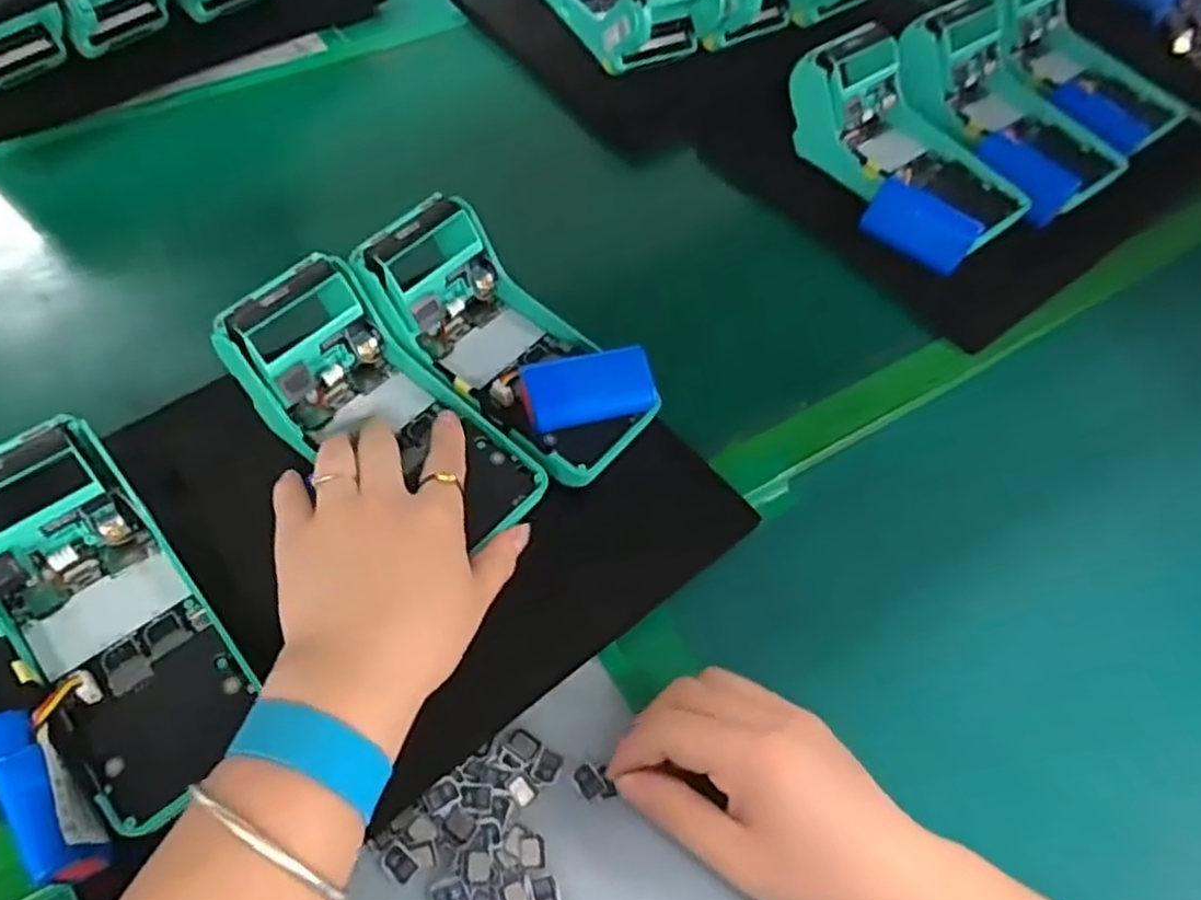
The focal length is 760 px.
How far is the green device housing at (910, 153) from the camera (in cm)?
51.4
